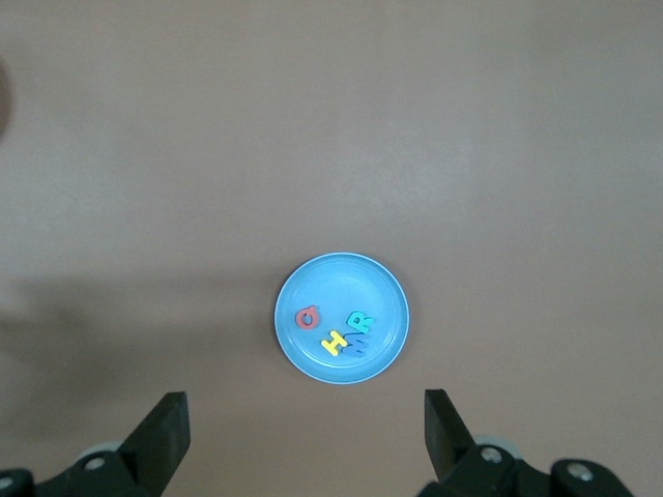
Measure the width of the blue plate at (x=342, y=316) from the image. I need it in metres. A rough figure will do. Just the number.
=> 0.20
